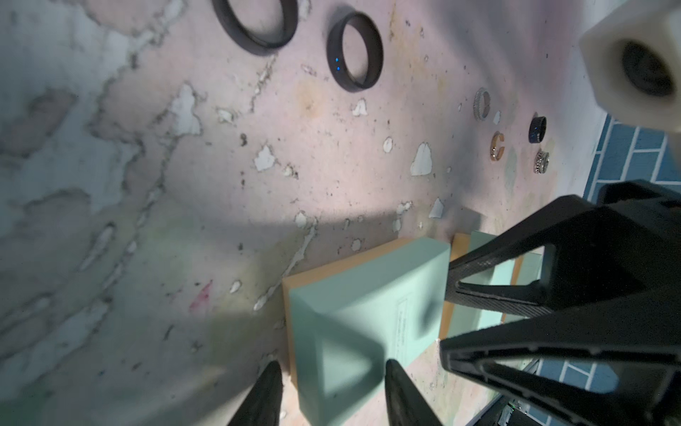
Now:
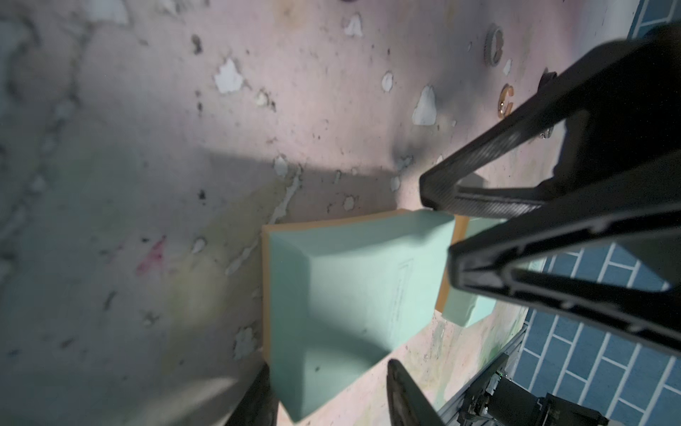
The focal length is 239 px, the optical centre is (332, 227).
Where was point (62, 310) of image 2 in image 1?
[136, 340]
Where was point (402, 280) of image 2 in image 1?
[402, 315]
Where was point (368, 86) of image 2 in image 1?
[372, 150]
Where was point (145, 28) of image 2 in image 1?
[211, 134]
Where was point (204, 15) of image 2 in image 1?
[250, 119]
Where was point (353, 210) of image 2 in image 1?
[359, 250]
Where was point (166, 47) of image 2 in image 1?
[223, 144]
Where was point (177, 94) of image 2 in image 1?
[228, 175]
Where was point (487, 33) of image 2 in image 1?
[475, 95]
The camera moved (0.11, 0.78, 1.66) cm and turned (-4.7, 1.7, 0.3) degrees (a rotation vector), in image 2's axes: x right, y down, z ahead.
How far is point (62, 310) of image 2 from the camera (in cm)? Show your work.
In image 1: (136, 340)
Lens distortion: small, but non-square pixels can throw off triangulation
Depth by eye ≈ 5.2 cm
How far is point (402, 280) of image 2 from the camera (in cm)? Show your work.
In image 1: (402, 315)
Lens distortion: small, but non-square pixels can throw off triangulation
Depth by eye ≈ 8.7 cm
